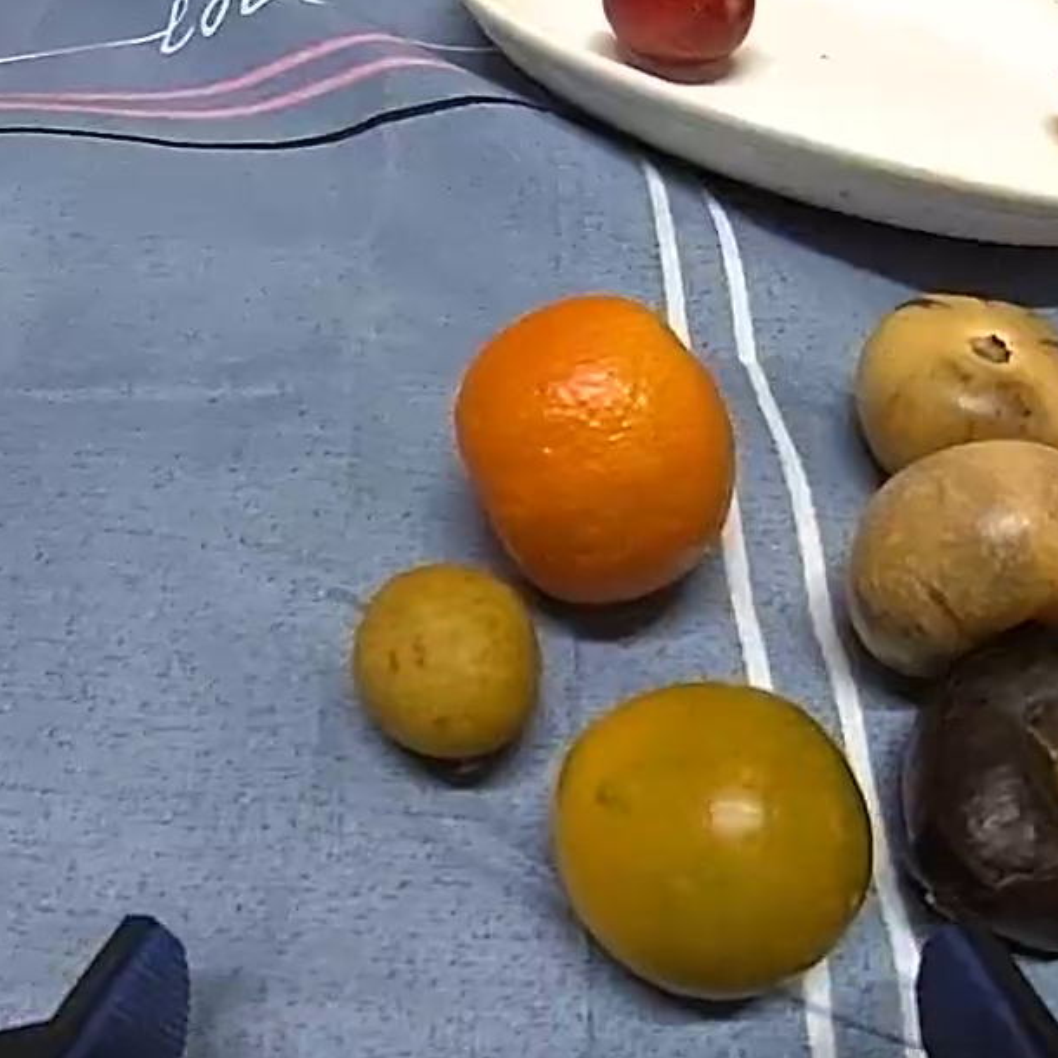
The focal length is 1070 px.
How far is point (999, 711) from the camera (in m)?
0.137
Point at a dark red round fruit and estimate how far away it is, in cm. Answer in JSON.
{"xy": [680, 2], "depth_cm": 24.6}
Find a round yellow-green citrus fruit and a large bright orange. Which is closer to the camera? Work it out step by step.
Round yellow-green citrus fruit: pixel (710, 840), depth ≈ 11.2 cm
Large bright orange: pixel (594, 444), depth ≈ 14.2 cm
Depths: 11.2 < 14.2
Closer: round yellow-green citrus fruit
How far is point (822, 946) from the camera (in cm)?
11.7
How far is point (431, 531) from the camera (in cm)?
17.5
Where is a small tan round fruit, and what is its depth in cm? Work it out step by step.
Pixel: (446, 661)
Endpoints: (435, 765), (456, 563)
Size in pixels = √((456 - 435)² + (765 - 563)²) = 203 px
Actual size ≈ 2.7 cm
Depth = focal length · actual size / size in pixels = 1070 · 2.7 / 203 = 14.2 cm
